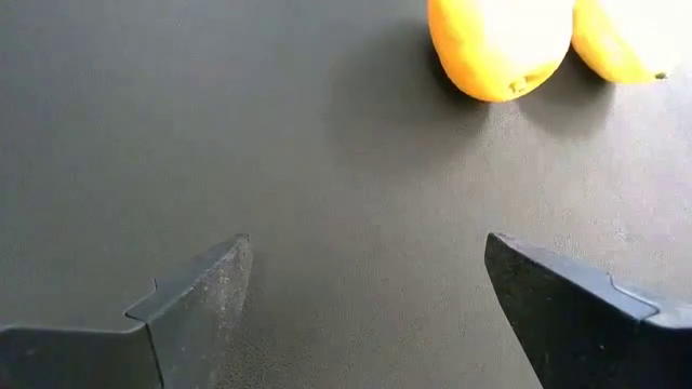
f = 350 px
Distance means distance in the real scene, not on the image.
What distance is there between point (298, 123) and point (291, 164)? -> Roughly 21 mm.
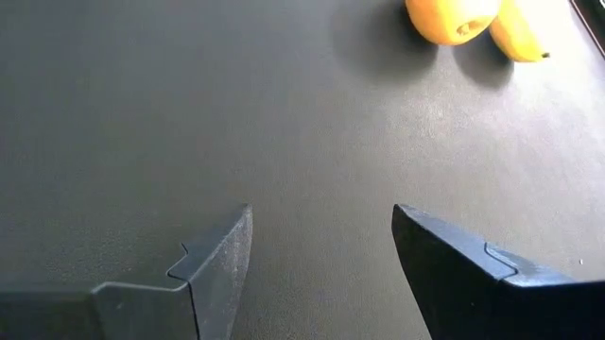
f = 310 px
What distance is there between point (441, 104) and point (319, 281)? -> Roughly 147 mm.
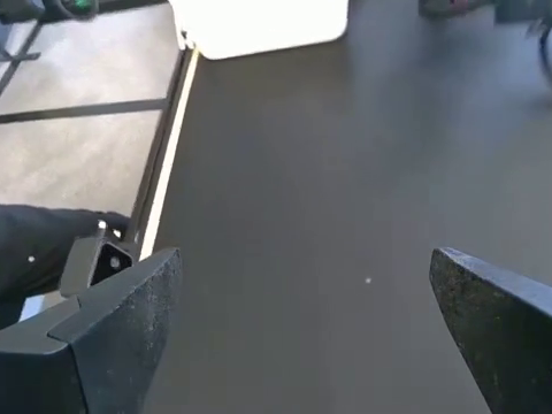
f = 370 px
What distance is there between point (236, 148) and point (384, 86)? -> Roughly 165 mm.
